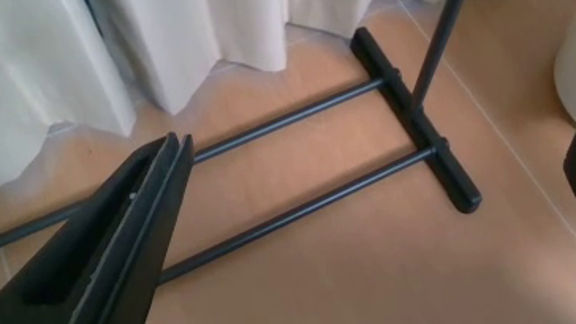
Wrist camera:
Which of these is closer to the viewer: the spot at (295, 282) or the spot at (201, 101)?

the spot at (295, 282)

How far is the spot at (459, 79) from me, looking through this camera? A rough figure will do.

0.98 metres

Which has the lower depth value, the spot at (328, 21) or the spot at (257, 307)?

the spot at (257, 307)

